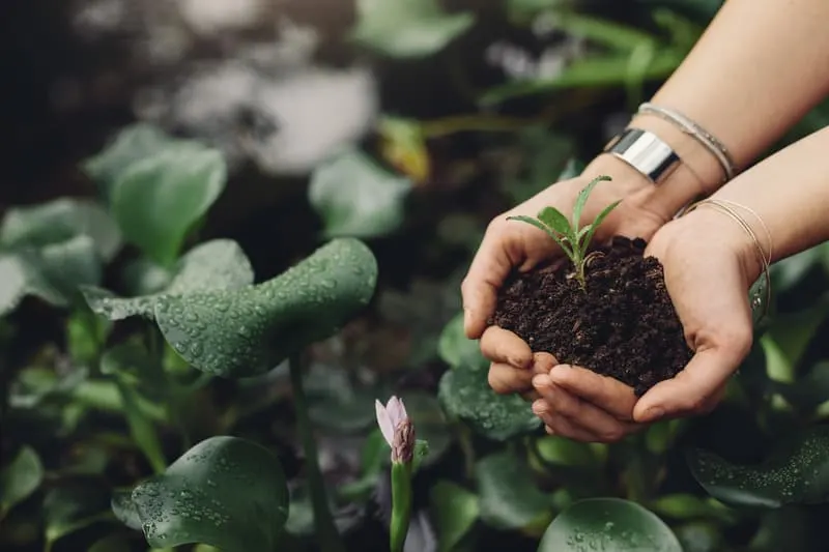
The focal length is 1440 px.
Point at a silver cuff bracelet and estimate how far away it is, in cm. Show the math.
Pixel: (645, 153)
Opposite edges: (613, 138), (675, 168)
Apparent size = sqrt((675 - 613)**2 + (168 - 138)**2) = 69 px
Real size ~ 3.5 cm
Distance from the camera = focal length * real size / apparent size = 1440 * 3.5 / 69 = 73.0 cm
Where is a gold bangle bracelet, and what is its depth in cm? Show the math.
Pixel: (758, 244)
Opposite edges: (725, 200), (767, 311)
Apparent size = sqrt((767 - 725)**2 + (311 - 200)**2) = 119 px
Real size ~ 5.7 cm
Distance from the camera = focal length * real size / apparent size = 1440 * 5.7 / 119 = 69.0 cm
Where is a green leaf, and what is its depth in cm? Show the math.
Pixel: (269, 313)
Opposite edges: (174, 348), (375, 273)
Apparent size = sqrt((375 - 174)**2 + (348 - 273)**2) = 215 px
Real size ~ 10.2 cm
Distance from the camera = focal length * real size / apparent size = 1440 * 10.2 / 215 = 68.3 cm
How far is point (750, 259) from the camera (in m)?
0.68
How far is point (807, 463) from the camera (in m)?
0.68
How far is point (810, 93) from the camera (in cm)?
75.1
